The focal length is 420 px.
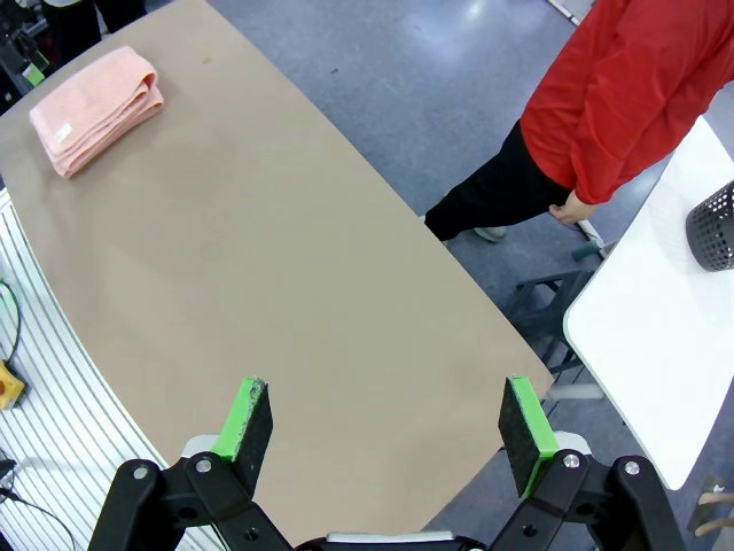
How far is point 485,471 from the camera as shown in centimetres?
161.3

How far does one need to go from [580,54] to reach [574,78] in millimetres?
57

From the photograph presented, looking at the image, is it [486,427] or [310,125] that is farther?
[310,125]

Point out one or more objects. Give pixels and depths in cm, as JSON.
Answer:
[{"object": "towel", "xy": [95, 108], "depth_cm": 62.5}]

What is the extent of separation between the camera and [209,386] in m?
0.604

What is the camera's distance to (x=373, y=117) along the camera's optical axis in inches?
71.56

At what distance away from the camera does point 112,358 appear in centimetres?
57.9

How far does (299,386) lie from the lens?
634mm

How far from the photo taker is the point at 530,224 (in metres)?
1.887

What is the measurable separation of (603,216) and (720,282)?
119.2 centimetres

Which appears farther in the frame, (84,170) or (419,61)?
(419,61)

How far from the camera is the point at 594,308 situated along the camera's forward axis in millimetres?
795

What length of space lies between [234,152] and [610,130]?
0.681m

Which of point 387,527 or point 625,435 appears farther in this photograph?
point 625,435

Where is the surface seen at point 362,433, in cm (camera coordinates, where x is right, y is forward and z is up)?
(-0.9, 63.5, -24.2)

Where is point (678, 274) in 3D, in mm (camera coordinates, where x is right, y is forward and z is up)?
(817, 879, 19)

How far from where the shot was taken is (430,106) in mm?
1908

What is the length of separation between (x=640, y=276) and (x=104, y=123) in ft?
3.922
